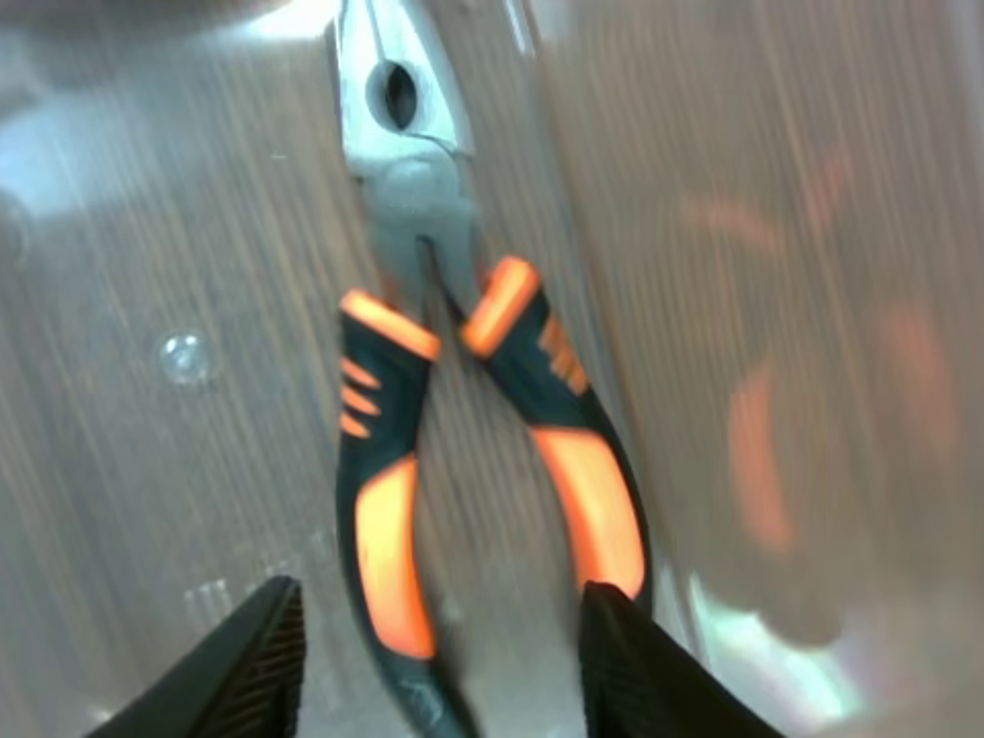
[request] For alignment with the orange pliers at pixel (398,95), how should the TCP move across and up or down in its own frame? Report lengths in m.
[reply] Move the gripper 0.008 m to the left and 0.066 m up.
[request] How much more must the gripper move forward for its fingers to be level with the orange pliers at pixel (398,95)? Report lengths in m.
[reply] It's 0.057 m.
